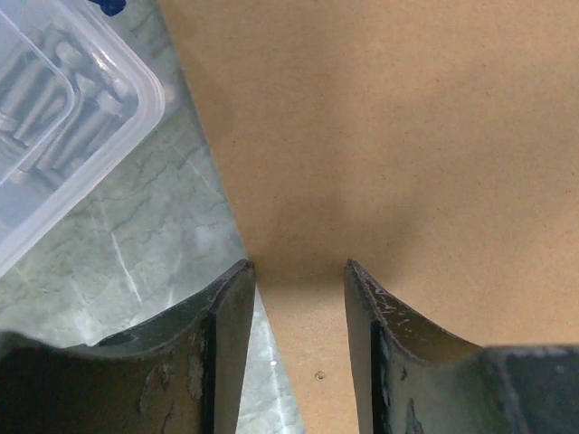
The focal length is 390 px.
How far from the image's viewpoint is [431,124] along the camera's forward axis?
0.13m

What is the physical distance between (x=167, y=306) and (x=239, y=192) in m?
0.06

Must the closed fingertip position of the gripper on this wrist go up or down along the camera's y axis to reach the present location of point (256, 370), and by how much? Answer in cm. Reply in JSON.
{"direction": "down", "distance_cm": 4.9}

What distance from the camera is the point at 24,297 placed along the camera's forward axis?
0.542 feet

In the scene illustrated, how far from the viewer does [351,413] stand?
0.579 ft

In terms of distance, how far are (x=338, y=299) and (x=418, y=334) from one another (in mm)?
82

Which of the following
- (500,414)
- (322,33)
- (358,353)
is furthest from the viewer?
(322,33)

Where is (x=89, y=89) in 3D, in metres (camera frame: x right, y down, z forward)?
(-0.068, -0.043, 0.138)

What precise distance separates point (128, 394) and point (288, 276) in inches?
4.16

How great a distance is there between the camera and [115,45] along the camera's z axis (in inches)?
5.23

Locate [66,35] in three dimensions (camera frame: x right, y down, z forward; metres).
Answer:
(-0.073, -0.060, 0.133)

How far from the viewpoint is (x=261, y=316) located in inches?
6.45

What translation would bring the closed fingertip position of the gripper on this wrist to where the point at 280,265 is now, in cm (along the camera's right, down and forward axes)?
(-0.8, 0.1, 0.5)

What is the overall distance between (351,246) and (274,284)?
3.5cm

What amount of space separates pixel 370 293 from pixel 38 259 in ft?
0.44

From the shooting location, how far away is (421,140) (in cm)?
13.4

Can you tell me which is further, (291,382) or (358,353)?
(291,382)

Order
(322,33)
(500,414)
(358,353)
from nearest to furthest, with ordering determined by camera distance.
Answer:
1. (500,414)
2. (358,353)
3. (322,33)

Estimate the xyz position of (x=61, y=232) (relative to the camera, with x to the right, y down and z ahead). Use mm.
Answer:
(-87, 6, 155)

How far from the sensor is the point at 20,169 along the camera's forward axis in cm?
14.7

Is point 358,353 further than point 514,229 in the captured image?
No

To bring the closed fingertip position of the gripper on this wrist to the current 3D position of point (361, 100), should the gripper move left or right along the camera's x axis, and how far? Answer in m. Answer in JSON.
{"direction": "right", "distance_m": 0.020}

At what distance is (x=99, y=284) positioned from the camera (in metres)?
0.16

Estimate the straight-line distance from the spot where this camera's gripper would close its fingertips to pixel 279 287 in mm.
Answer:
15

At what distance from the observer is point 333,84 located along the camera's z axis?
131 millimetres

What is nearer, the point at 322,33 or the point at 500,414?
the point at 500,414

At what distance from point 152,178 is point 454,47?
0.376ft
